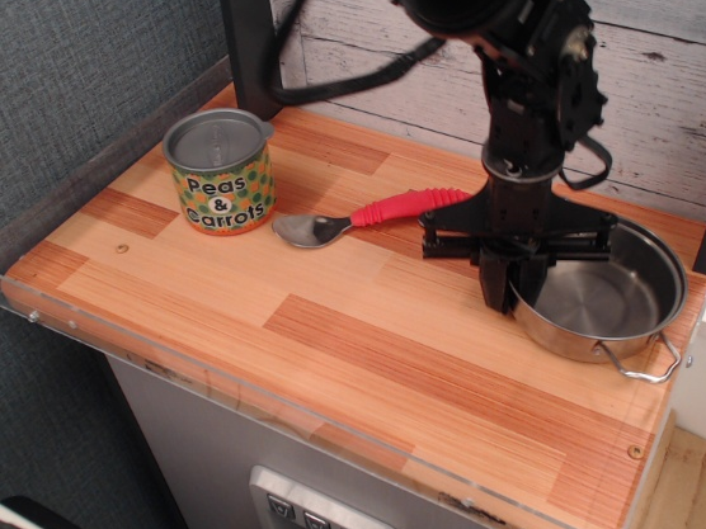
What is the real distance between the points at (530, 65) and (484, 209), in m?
0.124
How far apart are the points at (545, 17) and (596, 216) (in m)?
0.144
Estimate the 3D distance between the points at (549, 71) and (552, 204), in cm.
11.3
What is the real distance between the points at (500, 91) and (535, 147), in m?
0.030
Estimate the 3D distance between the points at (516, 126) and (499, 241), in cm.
8.5
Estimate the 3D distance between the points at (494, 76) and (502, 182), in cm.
5.1
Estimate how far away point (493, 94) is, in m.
0.356
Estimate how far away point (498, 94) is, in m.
0.352
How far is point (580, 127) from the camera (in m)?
0.361
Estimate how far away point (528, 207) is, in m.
0.390
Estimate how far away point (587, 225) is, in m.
0.405
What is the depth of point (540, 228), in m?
0.401
